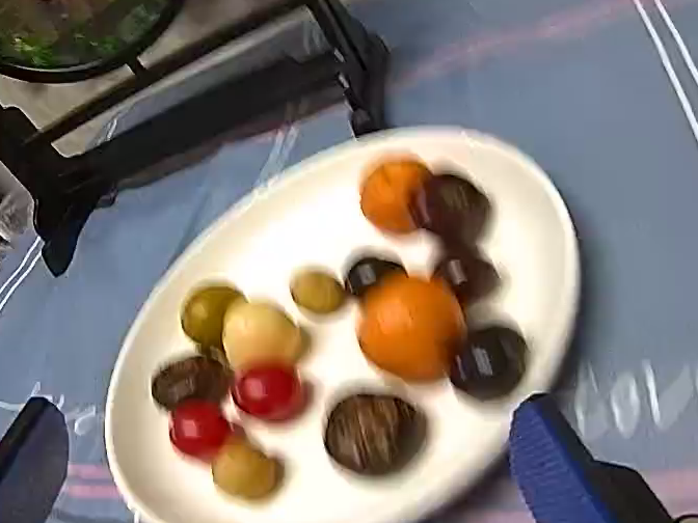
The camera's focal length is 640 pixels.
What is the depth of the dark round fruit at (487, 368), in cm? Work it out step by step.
Real size ≈ 3.1 cm
Edges: (470, 398), (511, 328)
Apparent size = √((511 - 470)² + (398 - 328)²) = 81 px
Distance from the camera = focal length × real size / apparent size = 640 × 3.1 / 81 = 24.5 cm
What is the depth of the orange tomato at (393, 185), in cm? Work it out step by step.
Real size ≈ 4.1 cm
Edges: (382, 230), (401, 157)
Apparent size = √((401 - 382)² + (230 - 157)²) = 75 px
Distance from the camera = focal length × real size / apparent size = 640 × 4.1 / 75 = 35.0 cm
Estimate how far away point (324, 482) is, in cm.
26.1
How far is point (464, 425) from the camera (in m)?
0.243
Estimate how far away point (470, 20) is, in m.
0.481
